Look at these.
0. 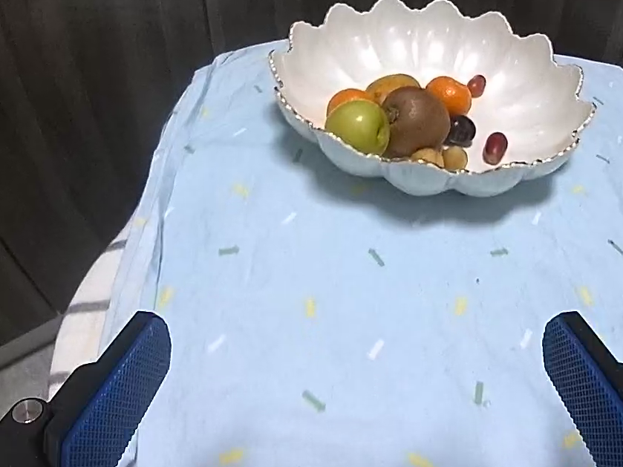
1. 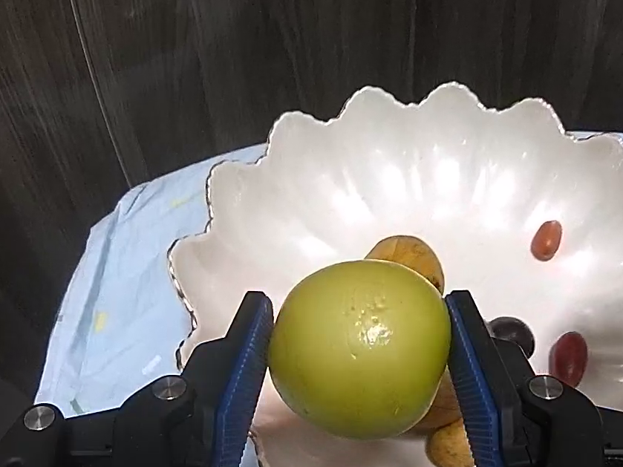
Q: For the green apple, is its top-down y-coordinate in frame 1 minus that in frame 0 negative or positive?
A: positive
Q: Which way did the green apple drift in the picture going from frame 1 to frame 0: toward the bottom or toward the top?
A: toward the top
